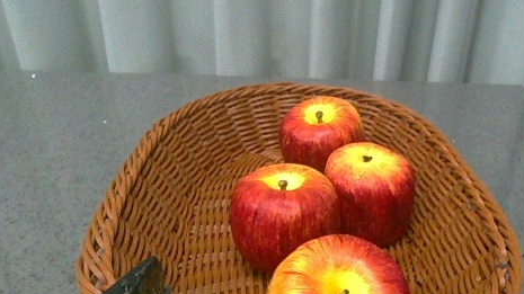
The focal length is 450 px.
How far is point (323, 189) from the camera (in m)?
0.28
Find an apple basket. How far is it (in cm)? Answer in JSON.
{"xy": [162, 210], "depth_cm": 32.0}
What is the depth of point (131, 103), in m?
0.57
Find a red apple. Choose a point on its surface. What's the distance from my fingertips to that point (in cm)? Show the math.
Where the fingertips would meet: pixel (343, 263), depth ≈ 10.2 cm
Red apple: pixel (285, 204), depth ≈ 26.0 cm
Ahead = object depth - fingertip depth = 26.0 - 10.2 = 15.8 cm
Right of the fingertips ≈ -1.9 cm
Down from the fingertips ≈ -0.1 cm
Distance = √(ahead² + right² + down²) = √(15.8² + (-1.9)² + (-0.1)²) = 15.9 cm
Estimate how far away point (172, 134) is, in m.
0.37
